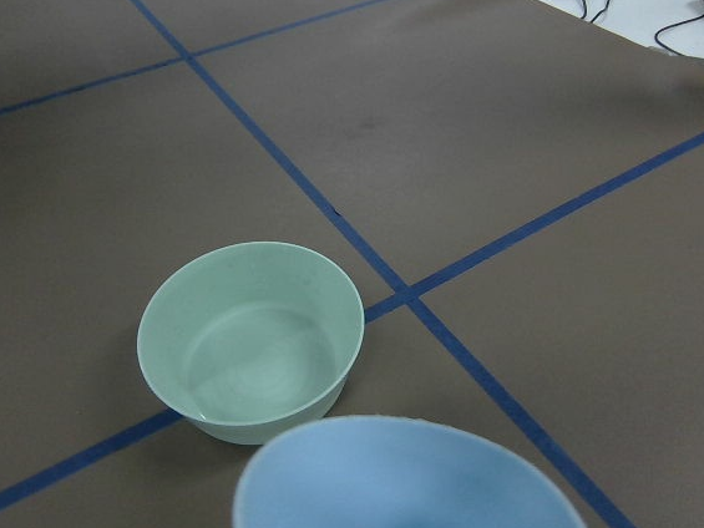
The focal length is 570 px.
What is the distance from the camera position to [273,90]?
564 millimetres

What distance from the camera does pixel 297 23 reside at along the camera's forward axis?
2.193 ft

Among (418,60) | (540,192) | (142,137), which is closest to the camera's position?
(540,192)

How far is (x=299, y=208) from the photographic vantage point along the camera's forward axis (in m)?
0.44

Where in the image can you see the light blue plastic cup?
(415, 486)

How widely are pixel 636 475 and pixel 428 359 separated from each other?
0.392 feet

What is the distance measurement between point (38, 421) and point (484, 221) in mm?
316

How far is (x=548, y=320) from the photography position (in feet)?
1.18

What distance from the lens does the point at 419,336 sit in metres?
0.35

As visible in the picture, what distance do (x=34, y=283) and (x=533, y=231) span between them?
353 millimetres

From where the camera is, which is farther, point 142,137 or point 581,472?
point 142,137

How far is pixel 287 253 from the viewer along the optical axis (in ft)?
1.14

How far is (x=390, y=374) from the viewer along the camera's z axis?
0.34 m

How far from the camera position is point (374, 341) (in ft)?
1.16

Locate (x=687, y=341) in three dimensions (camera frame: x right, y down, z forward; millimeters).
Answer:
(199, 46, 347)

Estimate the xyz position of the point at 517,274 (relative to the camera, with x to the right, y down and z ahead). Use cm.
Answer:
(11.0, 0.7, 38.6)

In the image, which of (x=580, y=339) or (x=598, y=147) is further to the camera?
(x=598, y=147)

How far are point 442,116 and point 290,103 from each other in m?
0.14
